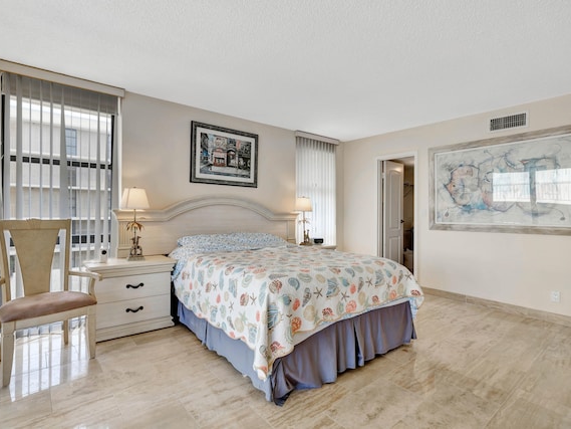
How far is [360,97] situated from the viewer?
351 centimetres

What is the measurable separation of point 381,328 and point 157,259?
225 centimetres

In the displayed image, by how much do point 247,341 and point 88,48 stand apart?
2.58 m

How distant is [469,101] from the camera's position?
3.64 metres

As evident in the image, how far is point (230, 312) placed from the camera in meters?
2.18

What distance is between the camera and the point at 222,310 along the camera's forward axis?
89.6 inches

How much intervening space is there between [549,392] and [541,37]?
245cm

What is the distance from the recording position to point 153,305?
296 centimetres

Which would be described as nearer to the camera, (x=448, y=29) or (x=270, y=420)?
(x=270, y=420)

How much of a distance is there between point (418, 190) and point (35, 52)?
4699 mm

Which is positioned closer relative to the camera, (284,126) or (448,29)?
(448,29)

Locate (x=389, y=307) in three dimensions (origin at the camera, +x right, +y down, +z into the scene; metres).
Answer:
(0.88, 0.79, 2.67)

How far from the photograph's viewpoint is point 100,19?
2074 millimetres

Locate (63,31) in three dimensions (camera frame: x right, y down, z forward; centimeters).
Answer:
(-162, -133, 220)

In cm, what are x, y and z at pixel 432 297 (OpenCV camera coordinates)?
(202, 115, 437)

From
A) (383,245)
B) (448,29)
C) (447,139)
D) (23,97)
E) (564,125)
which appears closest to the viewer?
(448,29)

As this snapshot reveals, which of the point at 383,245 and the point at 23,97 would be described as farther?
the point at 383,245

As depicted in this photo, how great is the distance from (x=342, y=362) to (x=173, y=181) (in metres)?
2.68

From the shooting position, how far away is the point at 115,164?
331 cm

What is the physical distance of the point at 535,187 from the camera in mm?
3635

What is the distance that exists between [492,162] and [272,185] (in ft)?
9.32

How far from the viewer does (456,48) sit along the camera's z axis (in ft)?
8.10

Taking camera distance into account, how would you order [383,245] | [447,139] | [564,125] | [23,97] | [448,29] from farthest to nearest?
[383,245]
[447,139]
[564,125]
[23,97]
[448,29]
